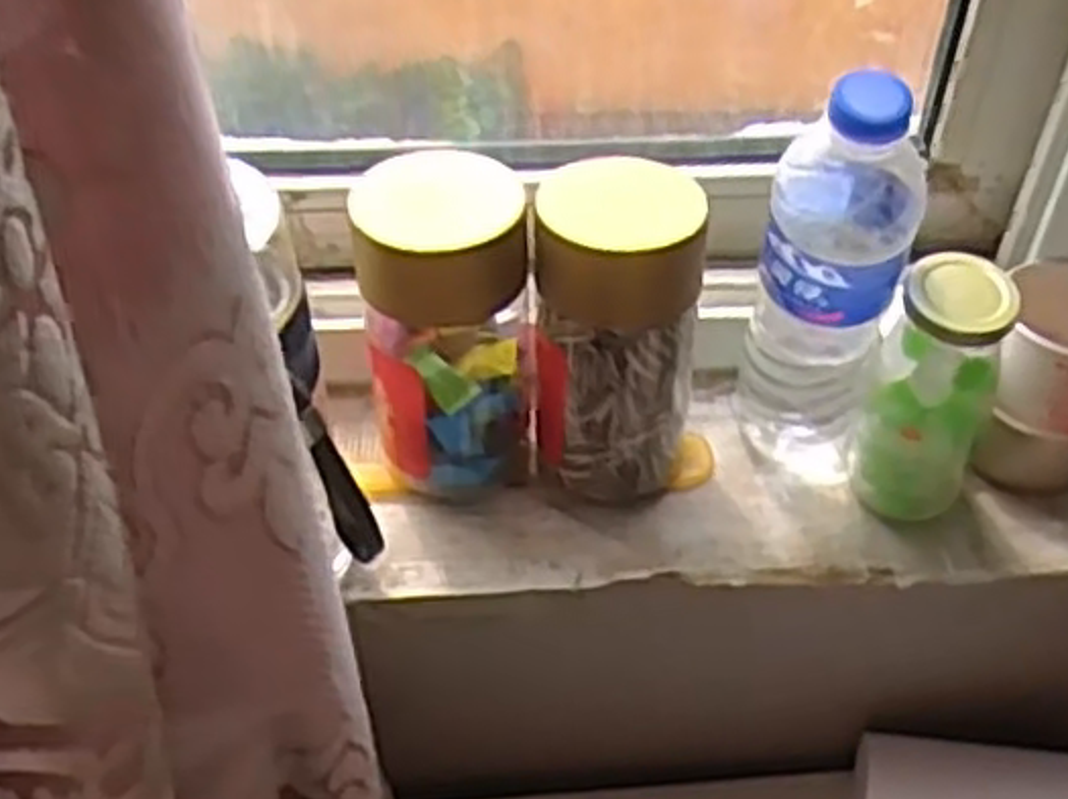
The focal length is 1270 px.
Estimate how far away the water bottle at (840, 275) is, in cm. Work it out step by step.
Edge pixels: (885, 68), (768, 460)
Actual size ≈ 18.5 cm
Size in pixels = √((885 - 768)² + (460 - 68)²) = 409 px
Distance = focal length · actual size / size in pixels = 1270 · 18.5 / 409 = 57.4 cm
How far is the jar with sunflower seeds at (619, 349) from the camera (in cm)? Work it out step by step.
Edge pixels: (619, 155), (619, 504)
Actual size ≈ 16.1 cm
Size in pixels = 504 - 155 = 349 px
Distance = focal length · actual size / size in pixels = 1270 · 16.1 / 349 = 58.6 cm
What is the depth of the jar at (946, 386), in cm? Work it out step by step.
Edge pixels: (976, 255), (891, 520)
Actual size ≈ 13.1 cm
Size in pixels = √((976 - 891)² + (520 - 255)²) = 278 px
Distance = focal length · actual size / size in pixels = 1270 · 13.1 / 278 = 59.8 cm
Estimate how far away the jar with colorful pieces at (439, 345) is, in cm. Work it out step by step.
Edge pixels: (432, 150), (456, 497)
Actual size ≈ 15.9 cm
Size in pixels = √((456 - 432)² + (497 - 150)²) = 348 px
Distance = focal length · actual size / size in pixels = 1270 · 15.9 / 348 = 58.0 cm
